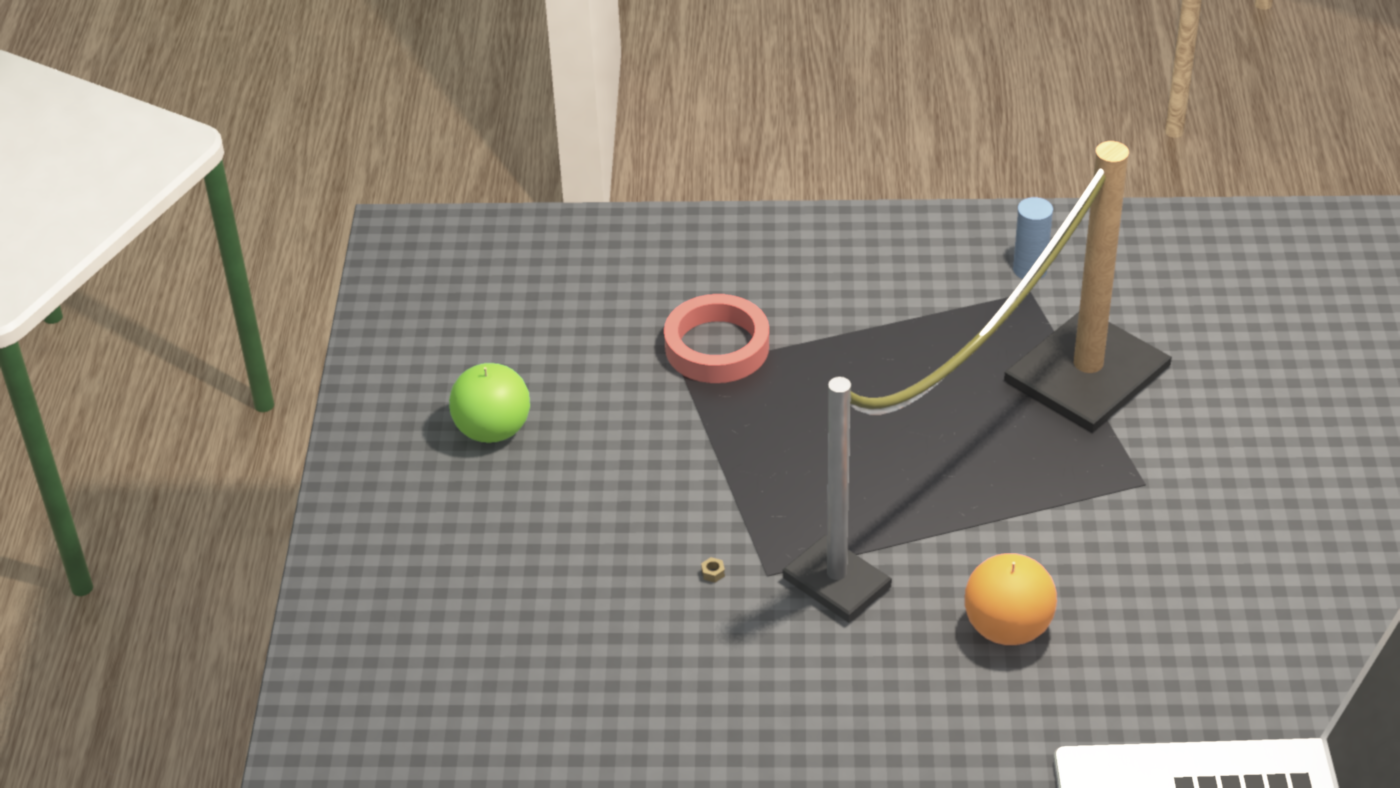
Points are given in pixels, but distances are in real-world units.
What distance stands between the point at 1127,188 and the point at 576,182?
32.45 inches

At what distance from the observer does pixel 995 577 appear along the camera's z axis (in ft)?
6.760

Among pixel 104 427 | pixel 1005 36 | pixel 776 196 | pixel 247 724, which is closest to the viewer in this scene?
pixel 247 724

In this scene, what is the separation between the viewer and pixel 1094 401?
7.509 ft

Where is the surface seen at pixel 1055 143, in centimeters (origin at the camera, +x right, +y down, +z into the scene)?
(54.2, -38.2, 367.5)

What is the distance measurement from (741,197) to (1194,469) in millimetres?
1464

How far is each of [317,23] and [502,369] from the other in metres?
1.841

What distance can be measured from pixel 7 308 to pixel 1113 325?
1.272m

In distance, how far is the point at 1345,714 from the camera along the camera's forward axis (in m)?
1.959

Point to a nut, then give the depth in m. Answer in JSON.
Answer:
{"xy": [713, 574], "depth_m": 2.154}

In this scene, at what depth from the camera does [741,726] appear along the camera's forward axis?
6.702ft

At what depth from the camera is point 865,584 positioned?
2.132 metres

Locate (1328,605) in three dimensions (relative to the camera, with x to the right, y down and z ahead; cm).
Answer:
(55.2, 18.6, 211.9)

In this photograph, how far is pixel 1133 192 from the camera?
3.585 metres

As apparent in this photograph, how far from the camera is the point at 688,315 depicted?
93.96 inches

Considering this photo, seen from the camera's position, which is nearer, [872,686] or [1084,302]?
[872,686]

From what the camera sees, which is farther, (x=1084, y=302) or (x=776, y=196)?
(x=776, y=196)

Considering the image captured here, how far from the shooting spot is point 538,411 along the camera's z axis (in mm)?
2325
